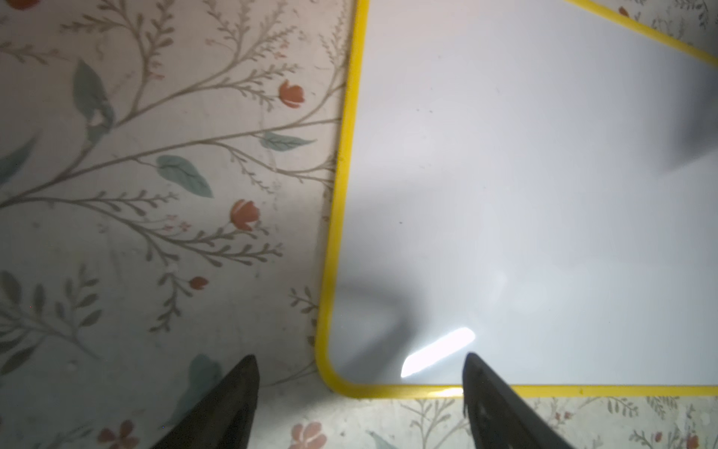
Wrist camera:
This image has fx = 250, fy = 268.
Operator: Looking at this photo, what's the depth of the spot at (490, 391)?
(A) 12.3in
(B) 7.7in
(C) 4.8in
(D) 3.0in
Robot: D
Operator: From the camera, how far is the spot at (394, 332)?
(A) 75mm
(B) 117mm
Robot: B
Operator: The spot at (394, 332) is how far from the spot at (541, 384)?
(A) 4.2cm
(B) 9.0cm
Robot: B
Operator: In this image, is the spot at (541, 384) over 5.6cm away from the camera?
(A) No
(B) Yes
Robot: B
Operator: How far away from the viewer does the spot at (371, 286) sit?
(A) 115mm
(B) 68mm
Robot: A
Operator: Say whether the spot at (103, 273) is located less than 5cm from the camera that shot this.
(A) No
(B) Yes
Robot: A
